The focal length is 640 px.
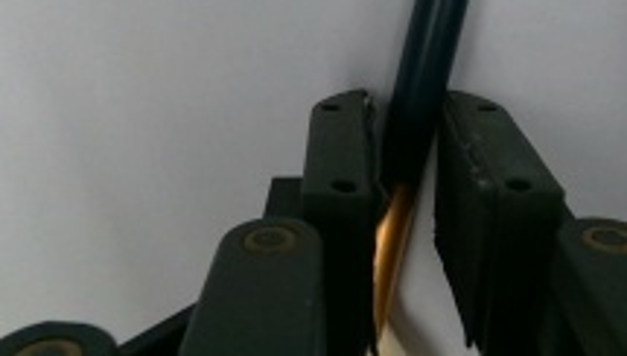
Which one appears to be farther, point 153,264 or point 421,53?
point 153,264

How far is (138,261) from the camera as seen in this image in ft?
0.405

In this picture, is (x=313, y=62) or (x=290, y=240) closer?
(x=290, y=240)

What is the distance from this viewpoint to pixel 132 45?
0.105 meters

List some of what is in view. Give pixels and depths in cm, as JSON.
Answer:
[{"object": "white table", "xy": [4, 13], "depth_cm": 10.5}]

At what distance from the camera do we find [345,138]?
8.3 centimetres

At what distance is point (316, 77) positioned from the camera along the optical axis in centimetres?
10.3

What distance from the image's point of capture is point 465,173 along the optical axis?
0.262ft

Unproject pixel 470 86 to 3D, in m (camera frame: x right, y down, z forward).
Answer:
(0.025, -0.014, 0.096)

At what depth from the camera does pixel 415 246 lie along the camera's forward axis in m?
0.109

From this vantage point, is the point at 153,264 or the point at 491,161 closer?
the point at 491,161

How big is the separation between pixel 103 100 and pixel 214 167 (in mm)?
22

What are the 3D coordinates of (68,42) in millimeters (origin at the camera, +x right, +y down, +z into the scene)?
(-40, -22, 106)

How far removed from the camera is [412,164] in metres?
0.094

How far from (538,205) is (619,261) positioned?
11 mm

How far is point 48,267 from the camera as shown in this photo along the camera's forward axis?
12.7 cm
